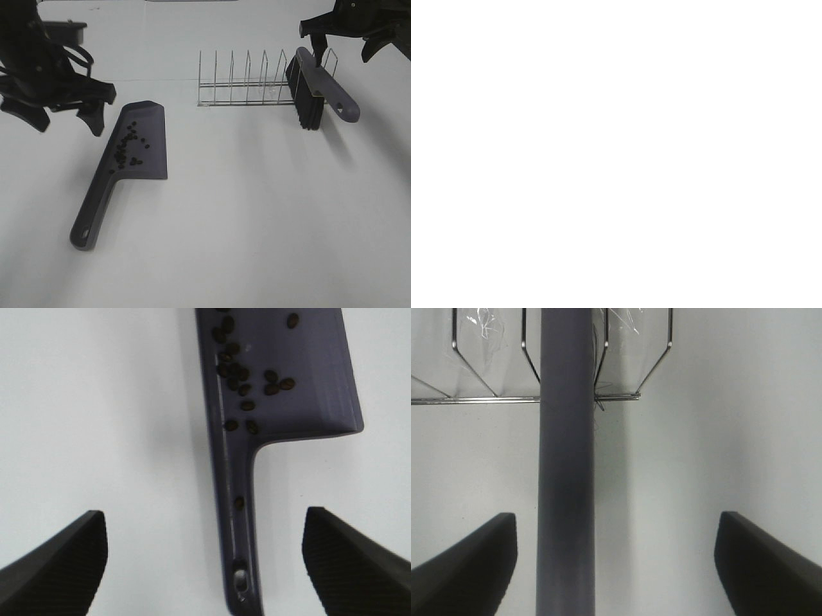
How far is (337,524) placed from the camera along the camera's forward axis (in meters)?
0.110

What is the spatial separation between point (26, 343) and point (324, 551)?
0.214m

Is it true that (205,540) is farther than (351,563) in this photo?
Yes

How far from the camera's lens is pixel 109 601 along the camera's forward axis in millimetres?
283

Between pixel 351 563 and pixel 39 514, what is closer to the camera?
pixel 351 563

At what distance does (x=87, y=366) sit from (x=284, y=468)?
144 mm

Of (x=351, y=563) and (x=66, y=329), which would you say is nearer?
(x=351, y=563)

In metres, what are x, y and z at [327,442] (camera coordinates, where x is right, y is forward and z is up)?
(0.080, 0.265, 0.015)

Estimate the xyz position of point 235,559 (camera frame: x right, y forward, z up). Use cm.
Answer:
(1.8, 27.2, -6.7)

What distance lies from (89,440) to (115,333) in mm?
68

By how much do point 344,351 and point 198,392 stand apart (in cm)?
9.5

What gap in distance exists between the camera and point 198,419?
25.3 cm

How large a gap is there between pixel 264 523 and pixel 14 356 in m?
0.194

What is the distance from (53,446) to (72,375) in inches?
1.86

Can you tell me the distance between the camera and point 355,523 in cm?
28.0

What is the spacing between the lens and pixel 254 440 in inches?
10.09

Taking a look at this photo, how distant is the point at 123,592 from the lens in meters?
0.282

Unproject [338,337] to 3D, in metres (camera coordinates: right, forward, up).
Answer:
(0.081, 0.245, 0.080)

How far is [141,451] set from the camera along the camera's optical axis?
0.257 meters

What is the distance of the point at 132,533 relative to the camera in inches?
10.65

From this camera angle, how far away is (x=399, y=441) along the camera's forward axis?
268 millimetres
